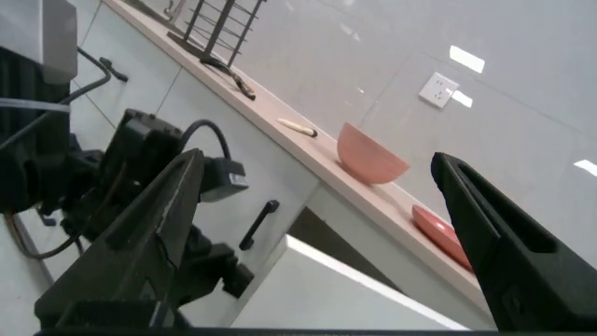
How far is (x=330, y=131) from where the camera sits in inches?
43.13

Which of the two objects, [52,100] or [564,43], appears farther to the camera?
[564,43]

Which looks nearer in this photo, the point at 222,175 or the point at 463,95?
the point at 222,175

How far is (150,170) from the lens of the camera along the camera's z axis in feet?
0.793

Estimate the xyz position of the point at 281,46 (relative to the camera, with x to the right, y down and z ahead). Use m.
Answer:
(-0.063, -0.474, 1.230)

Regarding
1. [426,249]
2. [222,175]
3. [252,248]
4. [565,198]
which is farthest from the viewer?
[565,198]

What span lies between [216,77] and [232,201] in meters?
0.255

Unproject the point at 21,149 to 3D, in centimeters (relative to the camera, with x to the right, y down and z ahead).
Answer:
(-21.7, -1.1, 24.0)

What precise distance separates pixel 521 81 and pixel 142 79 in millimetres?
989

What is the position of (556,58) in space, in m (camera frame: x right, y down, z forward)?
(0.693, -0.281, 0.813)

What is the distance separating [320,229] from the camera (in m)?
0.472

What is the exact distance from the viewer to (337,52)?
111.4 cm

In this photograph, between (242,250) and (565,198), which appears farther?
(565,198)

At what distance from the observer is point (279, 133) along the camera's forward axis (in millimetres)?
500

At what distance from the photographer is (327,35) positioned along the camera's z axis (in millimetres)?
1138

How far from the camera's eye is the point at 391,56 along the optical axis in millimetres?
1021

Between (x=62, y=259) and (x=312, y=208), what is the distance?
710 millimetres

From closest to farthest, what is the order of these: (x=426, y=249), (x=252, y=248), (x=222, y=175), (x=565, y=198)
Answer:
(x=222, y=175) → (x=426, y=249) → (x=252, y=248) → (x=565, y=198)

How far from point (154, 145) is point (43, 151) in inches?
3.85

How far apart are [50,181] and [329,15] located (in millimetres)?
1106

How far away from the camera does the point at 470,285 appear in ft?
1.199

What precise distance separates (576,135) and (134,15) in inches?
45.08

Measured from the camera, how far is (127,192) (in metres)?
0.238
